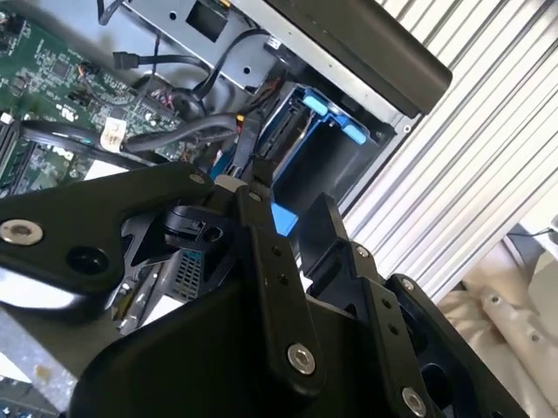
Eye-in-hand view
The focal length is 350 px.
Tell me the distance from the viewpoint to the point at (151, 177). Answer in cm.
I'd say 9.5 centimetres.
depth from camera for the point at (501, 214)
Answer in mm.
438 millimetres or so.
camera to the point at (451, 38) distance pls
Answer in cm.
About 35.1 centimetres from the camera.
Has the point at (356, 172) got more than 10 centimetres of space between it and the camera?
yep
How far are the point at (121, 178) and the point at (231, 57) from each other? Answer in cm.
Roughly 19.0 centimetres.
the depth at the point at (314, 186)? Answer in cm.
I'd say 29.1 centimetres.
